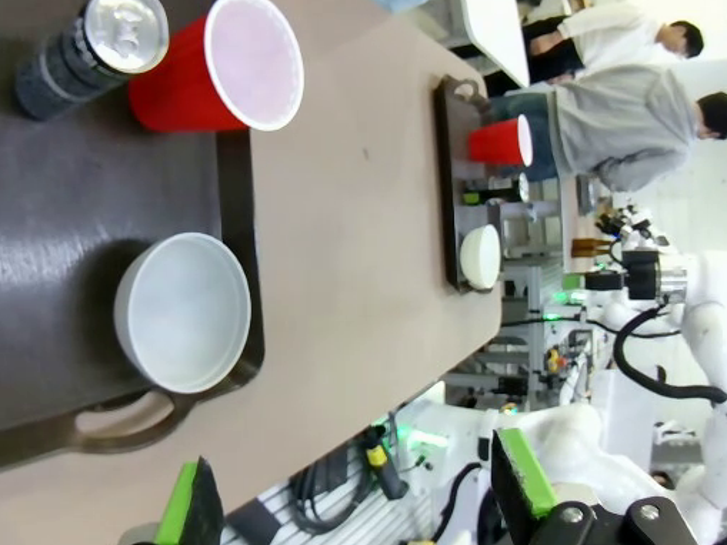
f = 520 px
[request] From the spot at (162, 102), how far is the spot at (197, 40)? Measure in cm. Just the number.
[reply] 5.9
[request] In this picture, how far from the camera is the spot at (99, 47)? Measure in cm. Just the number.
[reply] 22.3
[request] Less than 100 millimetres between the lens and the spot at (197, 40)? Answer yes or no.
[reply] no
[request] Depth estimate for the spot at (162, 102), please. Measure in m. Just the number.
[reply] 0.346
